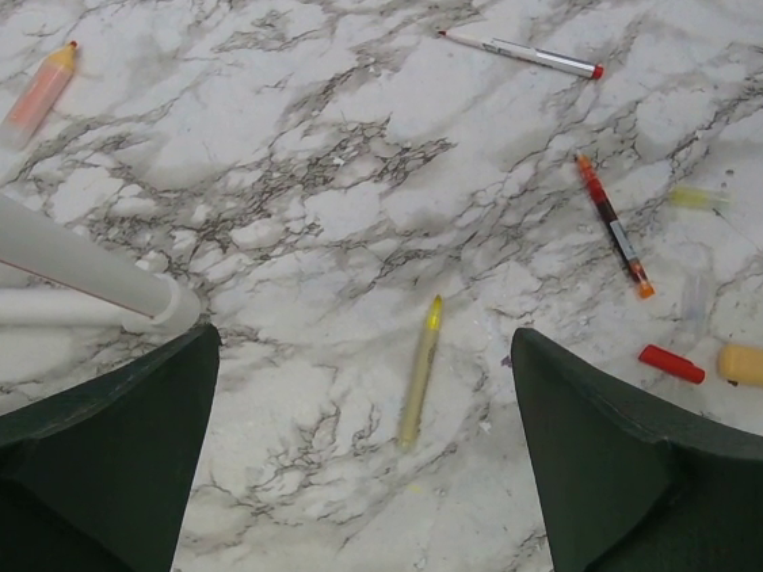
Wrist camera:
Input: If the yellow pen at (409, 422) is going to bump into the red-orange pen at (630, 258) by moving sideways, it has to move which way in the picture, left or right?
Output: right
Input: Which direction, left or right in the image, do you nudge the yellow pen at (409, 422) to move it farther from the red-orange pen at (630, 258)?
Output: left
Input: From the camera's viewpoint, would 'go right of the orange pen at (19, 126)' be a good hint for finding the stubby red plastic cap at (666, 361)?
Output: yes
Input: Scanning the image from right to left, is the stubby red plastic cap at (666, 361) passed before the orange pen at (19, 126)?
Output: yes
